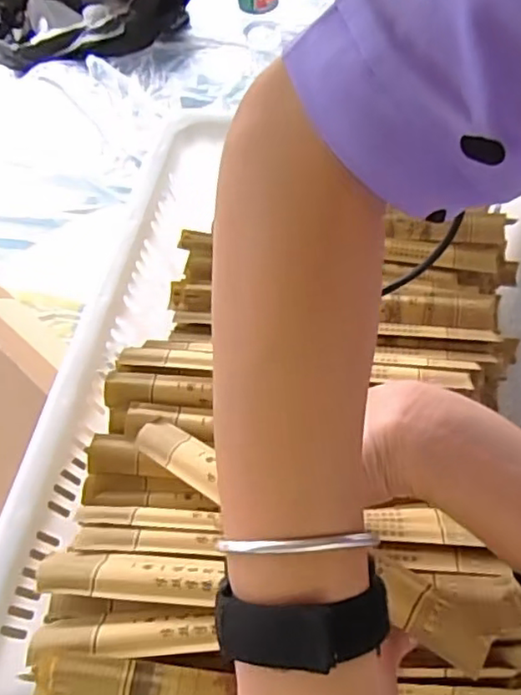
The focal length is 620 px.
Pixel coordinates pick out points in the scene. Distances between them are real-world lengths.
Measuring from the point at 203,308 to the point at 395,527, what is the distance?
248 mm

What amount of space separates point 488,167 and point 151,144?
682 millimetres

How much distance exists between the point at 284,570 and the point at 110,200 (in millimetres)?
674

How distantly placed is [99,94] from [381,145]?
0.792m

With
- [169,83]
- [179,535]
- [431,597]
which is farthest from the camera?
[169,83]

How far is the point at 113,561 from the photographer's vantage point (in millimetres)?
370

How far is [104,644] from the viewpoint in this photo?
13.45 inches

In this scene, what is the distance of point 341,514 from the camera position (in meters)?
0.222

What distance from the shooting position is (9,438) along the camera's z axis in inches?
20.97

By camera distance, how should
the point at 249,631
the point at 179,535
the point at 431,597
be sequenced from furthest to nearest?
the point at 179,535
the point at 431,597
the point at 249,631

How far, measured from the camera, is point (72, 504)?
1.507 feet

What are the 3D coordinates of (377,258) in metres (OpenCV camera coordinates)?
(0.045, -0.033, 0.226)

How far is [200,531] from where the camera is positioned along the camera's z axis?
0.381m

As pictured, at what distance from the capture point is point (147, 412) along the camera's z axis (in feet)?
1.498

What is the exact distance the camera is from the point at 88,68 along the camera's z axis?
0.928 m

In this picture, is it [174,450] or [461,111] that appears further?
[174,450]

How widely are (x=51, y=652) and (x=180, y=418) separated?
16.7cm

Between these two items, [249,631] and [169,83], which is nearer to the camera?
[249,631]

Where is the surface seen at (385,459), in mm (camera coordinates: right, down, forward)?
(62, 54, 299)

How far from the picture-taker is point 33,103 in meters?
0.927

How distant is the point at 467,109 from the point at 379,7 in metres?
0.045

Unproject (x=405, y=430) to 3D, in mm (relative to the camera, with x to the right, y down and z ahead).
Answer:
(72, 40, 298)

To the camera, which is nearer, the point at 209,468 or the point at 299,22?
the point at 209,468
